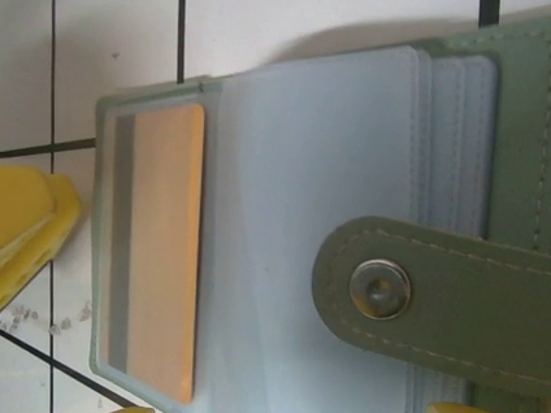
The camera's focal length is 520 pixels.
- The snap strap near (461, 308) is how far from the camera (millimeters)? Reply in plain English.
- The snap strap near (461, 308) appears at a camera distance of 87mm.
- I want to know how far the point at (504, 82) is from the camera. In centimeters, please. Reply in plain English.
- Looking through the camera, the point at (504, 82) is about 9.3cm away.
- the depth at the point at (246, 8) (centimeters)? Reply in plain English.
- The camera is separated from the point at (246, 8) by 14.7cm.
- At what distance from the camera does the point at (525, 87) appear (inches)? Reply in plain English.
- The point at (525, 87) sits 3.6in from the camera.
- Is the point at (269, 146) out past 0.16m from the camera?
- No
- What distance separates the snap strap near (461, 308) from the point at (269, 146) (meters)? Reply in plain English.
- The snap strap near (461, 308) and the point at (269, 146) sit about 0.052m from each other.
